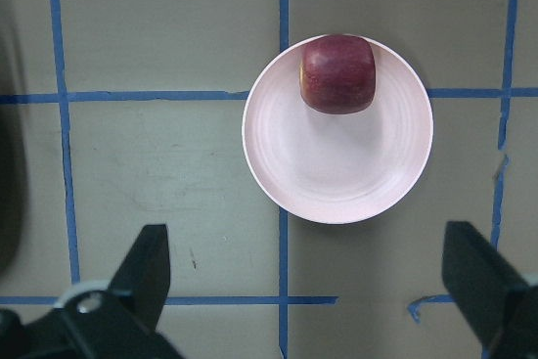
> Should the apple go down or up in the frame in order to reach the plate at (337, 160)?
Down.
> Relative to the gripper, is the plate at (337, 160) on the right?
Yes.
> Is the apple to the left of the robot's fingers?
No.
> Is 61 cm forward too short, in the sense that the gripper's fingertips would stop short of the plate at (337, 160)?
No.
